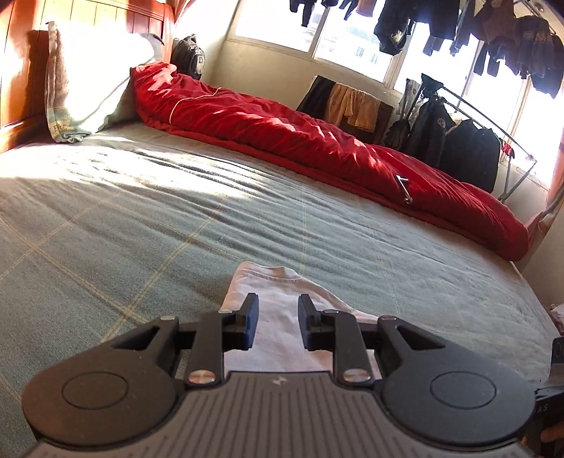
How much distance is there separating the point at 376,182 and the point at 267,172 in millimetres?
354

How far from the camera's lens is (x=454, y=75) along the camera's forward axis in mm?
1788

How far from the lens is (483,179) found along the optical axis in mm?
1494

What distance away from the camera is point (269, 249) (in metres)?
0.389

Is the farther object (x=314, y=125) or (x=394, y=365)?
(x=314, y=125)

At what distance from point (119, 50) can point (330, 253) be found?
91.2 centimetres

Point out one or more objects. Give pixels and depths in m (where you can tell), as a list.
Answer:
- backpack [189, 57]: 1.259 m
- red duvet [317, 140]: 0.768 m
- rack [483, 111]
- pillow [91, 81]: 0.515 m

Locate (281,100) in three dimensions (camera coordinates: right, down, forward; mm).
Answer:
(17, -1250, 2151)

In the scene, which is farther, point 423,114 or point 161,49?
point 423,114

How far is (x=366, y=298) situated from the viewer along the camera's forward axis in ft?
1.182

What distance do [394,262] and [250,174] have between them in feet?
1.272

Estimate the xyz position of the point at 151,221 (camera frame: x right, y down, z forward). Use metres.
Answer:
(-0.183, -0.024, 0.345)

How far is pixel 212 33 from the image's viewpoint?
1.634 metres

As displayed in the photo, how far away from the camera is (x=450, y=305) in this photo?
0.408 meters

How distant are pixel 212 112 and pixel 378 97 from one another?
1.940 meters

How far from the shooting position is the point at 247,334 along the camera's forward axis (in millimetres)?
98

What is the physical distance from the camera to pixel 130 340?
0.233 ft

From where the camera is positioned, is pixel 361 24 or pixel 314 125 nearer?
pixel 314 125
